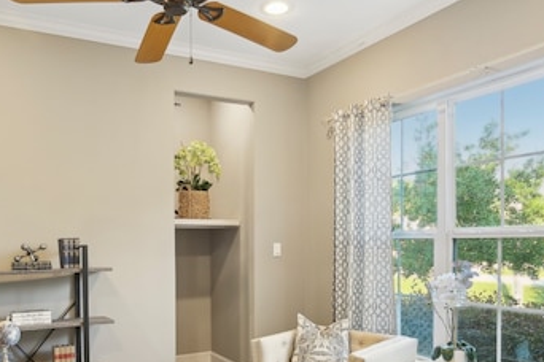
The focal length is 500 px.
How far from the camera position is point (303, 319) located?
3494 millimetres

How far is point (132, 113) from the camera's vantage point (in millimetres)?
3834

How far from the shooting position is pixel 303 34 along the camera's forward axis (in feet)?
12.8

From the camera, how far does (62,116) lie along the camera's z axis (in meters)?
3.56

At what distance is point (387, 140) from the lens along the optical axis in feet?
12.0

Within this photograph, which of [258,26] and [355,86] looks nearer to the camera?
[258,26]

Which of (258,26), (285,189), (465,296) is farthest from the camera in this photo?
(285,189)

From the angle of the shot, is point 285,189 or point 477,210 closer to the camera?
point 477,210

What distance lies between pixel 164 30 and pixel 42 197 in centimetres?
179

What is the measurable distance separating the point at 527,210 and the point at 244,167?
239cm

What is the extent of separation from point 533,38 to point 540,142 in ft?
1.79

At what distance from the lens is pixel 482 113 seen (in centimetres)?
326

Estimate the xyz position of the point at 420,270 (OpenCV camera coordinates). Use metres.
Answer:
(1.05, 0.65, 3.58)

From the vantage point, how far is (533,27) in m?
2.86

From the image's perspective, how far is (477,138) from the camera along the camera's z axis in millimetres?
3278

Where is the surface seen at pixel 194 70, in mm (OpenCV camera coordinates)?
(-632, -877, 4132)

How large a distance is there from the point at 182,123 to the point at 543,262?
11.8 ft

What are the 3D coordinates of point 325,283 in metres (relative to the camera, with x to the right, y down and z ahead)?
(0.45, 0.88, 4.23)

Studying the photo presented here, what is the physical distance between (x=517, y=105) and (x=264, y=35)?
1.64 m

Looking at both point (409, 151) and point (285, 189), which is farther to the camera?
point (285, 189)

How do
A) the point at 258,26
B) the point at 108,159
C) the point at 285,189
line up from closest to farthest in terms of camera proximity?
the point at 258,26
the point at 108,159
the point at 285,189

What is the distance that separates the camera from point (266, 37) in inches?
91.9

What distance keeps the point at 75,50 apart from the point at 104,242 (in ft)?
4.62
